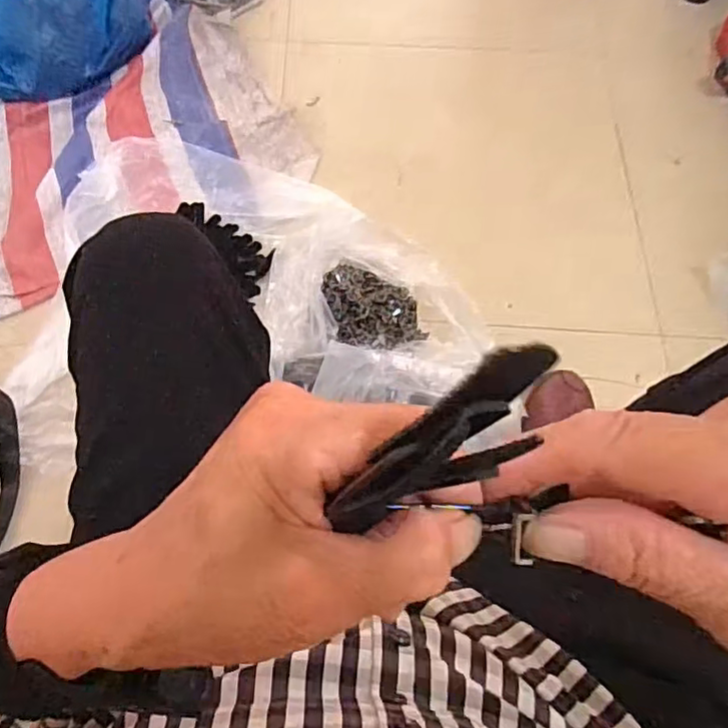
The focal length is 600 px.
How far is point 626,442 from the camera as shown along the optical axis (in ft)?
0.55

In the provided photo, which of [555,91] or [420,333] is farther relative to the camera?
[555,91]

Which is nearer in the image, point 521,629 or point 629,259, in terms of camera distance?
point 521,629

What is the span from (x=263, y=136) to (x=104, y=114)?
0.953ft

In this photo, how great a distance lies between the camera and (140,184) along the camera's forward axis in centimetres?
95.4

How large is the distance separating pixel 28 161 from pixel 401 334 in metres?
0.72

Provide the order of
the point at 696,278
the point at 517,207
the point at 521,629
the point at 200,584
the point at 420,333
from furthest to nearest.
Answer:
the point at 517,207
the point at 696,278
the point at 420,333
the point at 521,629
the point at 200,584

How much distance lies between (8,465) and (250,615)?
2.521 ft

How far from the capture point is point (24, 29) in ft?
3.03

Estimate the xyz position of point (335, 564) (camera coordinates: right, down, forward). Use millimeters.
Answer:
(-9, 52, 156)

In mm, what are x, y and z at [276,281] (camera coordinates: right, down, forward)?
(-133, -119, 855)

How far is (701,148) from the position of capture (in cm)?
116.7

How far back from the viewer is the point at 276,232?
0.97 m

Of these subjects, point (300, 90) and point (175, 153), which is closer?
point (175, 153)

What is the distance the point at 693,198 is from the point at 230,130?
795mm

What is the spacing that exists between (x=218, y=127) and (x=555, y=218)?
2.033 ft

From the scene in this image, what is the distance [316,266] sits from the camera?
88.1 centimetres

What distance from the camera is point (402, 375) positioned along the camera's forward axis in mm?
774

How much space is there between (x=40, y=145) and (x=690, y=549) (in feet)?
3.79

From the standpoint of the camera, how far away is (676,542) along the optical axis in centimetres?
17.4

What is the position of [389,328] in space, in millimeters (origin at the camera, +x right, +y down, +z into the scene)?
(28, -54, 936)

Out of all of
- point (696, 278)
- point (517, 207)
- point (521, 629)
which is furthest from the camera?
point (517, 207)

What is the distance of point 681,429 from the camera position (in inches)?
6.46
